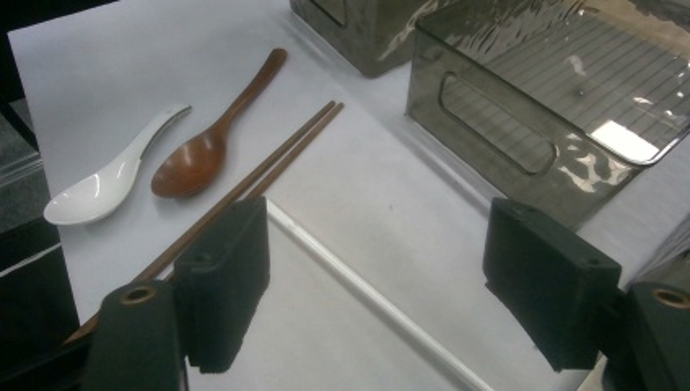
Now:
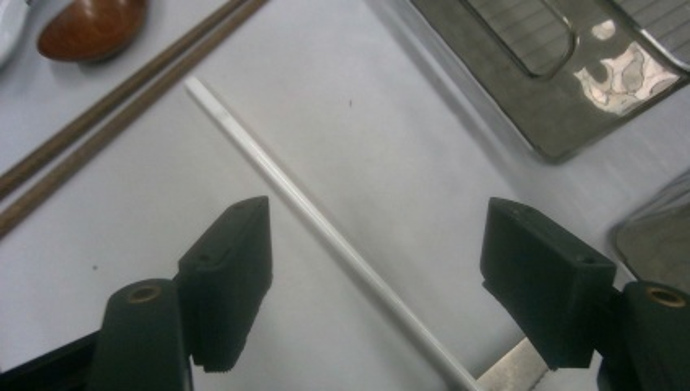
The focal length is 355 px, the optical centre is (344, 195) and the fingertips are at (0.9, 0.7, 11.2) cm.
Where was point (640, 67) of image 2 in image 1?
[605, 163]
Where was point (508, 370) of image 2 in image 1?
out of view
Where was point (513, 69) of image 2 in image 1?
[512, 169]
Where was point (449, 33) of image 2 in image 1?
[458, 147]
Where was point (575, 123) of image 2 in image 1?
[571, 204]
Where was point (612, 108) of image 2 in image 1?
[595, 191]
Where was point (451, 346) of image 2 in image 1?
out of view
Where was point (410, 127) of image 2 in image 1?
[441, 222]
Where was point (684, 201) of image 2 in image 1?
[673, 254]
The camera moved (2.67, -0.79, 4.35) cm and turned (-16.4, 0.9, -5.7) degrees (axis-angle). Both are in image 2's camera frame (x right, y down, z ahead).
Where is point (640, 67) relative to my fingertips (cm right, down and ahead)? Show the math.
Same point in image 1: (605, 163)
Lens distortion: small
Without the rotation = (605, 163) rotated by (16.4, -0.9, 5.7) degrees = (619, 84)
Parallax in x = 619 - 640 = -21 px
Pixels from centre = 619 - 344 = 275 px
Depth = (focal length * move right - pixels from centre * move ahead) / parallax = (355 * 2.67 - 275 * 4.35) / (-21) = (947.85 - 1196.25) / (-21) = -248.4 / (-21) = 11.8 cm
Right of the camera = (x - centre x) * depth / focal length = (640 - 344) * 11.8 / 355 = 9.8 cm
Down from the camera = (y - centre y) * depth / focal length = (67 - 195) * 11.8 / 355 = -4.3 cm
From the fingertips = (right, down, depth) - fingertips = (9.8, -4.3, 11.8) - (0.9, 0.7, 11.2) = (8.9, -5.0, 0.6) cm
Between the fingers? no
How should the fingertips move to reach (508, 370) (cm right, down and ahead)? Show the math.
Same point in image 1: out of view, so can't triangulate
Depth by eye ≈ 14.4 cm
Right of the camera = (x - centre x) * depth / focal length = (508 - 344) * 14.4 / 355 = 6.7 cm
Down from the camera = (y - centre y) * depth / focal length = (370 - 195) * 14.4 / 355 = 7.1 cm
From the fingertips = (right, down, depth) - fingertips = (6.7, 7.1, 14.4) - (0.9, 0.7, 11.2) = (5.8, 6.4, 3.2) cm
Between the fingers? no
